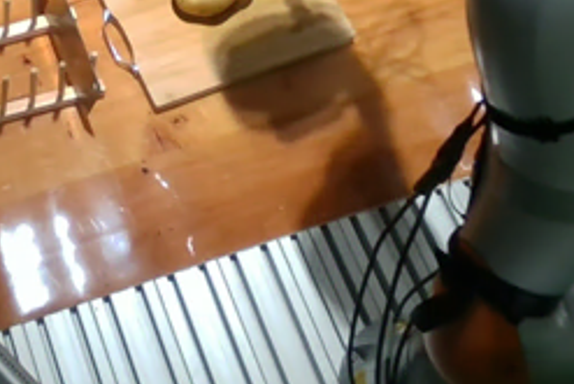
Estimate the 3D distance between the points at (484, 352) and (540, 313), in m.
0.063
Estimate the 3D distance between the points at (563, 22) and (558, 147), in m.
0.129
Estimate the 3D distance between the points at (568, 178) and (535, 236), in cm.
6.6
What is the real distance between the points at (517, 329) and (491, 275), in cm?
5.2
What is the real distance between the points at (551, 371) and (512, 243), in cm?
13.2
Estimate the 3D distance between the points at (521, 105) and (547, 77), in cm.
4.4
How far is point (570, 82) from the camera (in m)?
0.802
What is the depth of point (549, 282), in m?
0.913
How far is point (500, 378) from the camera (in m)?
0.955
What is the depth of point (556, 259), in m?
0.904
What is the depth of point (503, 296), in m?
0.930
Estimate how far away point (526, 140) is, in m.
0.869
